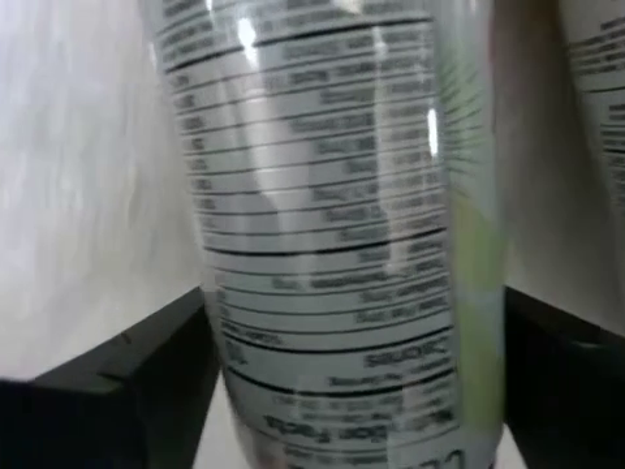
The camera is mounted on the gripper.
Checking: how far is point (606,250) from point (477,202)? [inches]
=> Roughly 3.0 inches.
Checking: how far is point (399,176) from point (3,292)? [inches]
=> Roughly 4.5 inches.
Checking: how far is point (14,42) from point (139,167)? [inches]
=> Roughly 1.6 inches.
Does point (194,47) or point (14,42) sit farther from the camera?
=> Point (14,42).
Find the depth of point (606,250). [inches]
=> Roughly 4.8 inches.
What's the range from the camera to point (477,202)? [inches]
=> Roughly 2.8 inches.
Depth estimate for point (3,292), please. [inches]
=> Roughly 4.5 inches.
Distance from camera: which is greater, point (399,176) or point (139,167)?
=> Point (139,167).
